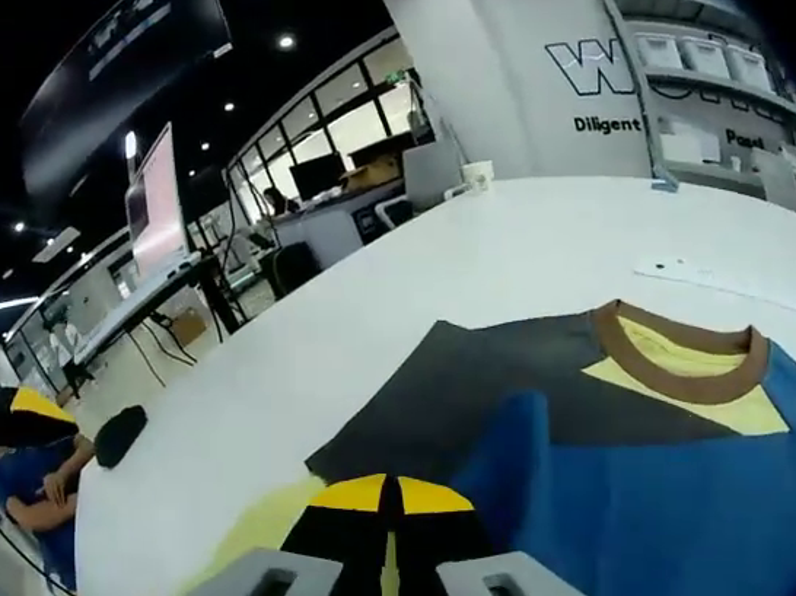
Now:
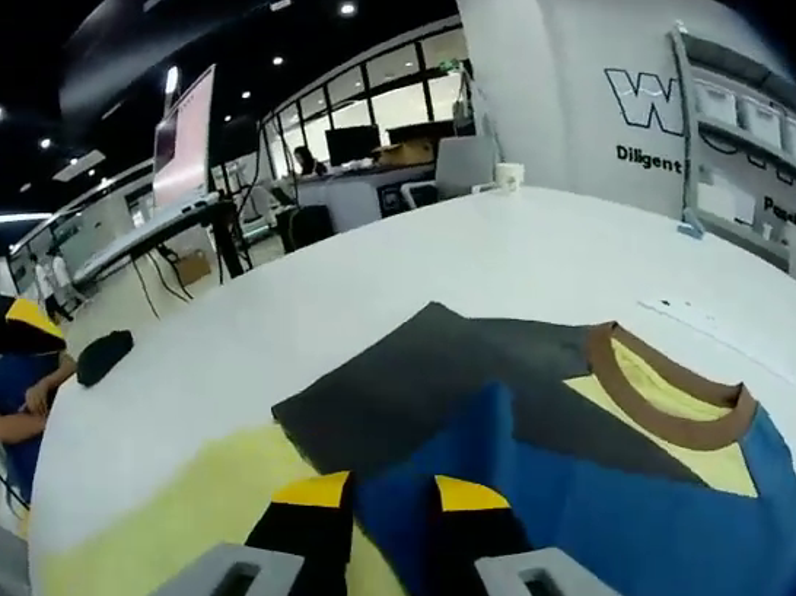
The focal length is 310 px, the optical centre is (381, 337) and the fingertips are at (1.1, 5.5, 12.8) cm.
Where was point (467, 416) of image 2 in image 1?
[494, 430]
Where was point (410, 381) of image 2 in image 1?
[433, 408]
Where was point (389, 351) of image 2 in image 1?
[406, 382]
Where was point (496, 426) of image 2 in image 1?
[532, 435]
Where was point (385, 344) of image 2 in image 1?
[400, 375]
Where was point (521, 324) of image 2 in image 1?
[526, 323]
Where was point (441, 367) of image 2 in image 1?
[460, 387]
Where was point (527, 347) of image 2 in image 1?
[537, 345]
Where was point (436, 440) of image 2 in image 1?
[471, 463]
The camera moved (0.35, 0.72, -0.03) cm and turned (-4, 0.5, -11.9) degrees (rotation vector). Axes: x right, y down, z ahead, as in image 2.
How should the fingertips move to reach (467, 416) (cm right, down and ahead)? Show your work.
In image 1: (494, 430)
Lens distortion: too large to triangulate
Estimated depth ≈ 14.6 cm
Right of the camera ≈ 4.2 cm
Down from the camera ≈ 3.9 cm
Offset = (right, down, depth) - fingertips = (4.2, 3.9, 14.6) - (1.1, 5.5, 12.8) = (3.1, -1.6, 1.8) cm
Between the fingers? no
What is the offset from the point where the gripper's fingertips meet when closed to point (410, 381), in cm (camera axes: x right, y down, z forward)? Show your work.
In image 1: (433, 408)
Lens distortion: too large to triangulate
Estimated depth ≈ 17.2 cm
Right of the camera = (x - centre x) × depth / focal length = (410 - 381) × 17.2 / 310 = 1.6 cm
Down from the camera = (y - centre y) × depth / focal length = (381 - 337) × 17.2 / 310 = 2.4 cm
Offset = (right, down, depth) - fingertips = (1.6, 2.4, 17.2) - (1.1, 5.5, 12.8) = (0.5, -3.1, 4.4) cm
Between the fingers? no
